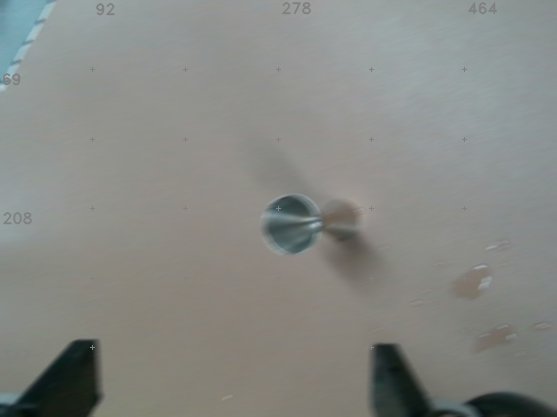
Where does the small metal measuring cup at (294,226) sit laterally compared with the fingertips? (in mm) right: 34 mm
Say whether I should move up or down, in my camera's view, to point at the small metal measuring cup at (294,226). up
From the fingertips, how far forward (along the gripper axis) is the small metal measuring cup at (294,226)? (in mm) 222 mm
